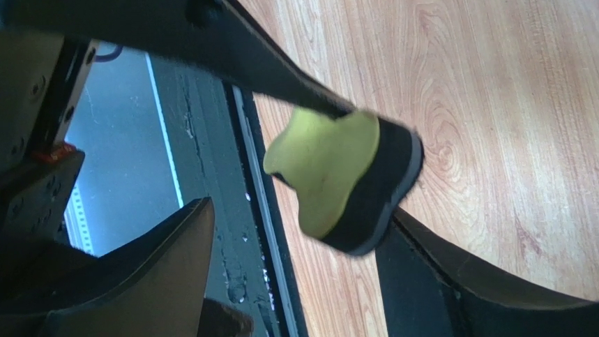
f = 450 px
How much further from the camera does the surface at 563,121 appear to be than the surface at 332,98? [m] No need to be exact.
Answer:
0.10
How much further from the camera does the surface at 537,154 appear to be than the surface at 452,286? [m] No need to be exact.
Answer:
0.16
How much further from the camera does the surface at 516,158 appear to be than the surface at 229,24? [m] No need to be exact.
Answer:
0.15
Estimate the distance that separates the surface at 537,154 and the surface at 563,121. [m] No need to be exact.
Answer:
0.02
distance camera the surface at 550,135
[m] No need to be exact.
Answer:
0.23
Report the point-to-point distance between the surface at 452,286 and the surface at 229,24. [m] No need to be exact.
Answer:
0.07
